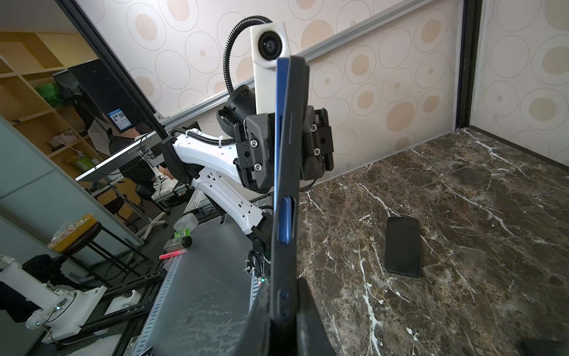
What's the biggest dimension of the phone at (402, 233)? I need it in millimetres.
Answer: ~145 millimetres
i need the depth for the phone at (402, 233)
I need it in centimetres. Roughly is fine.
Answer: ~51 centimetres
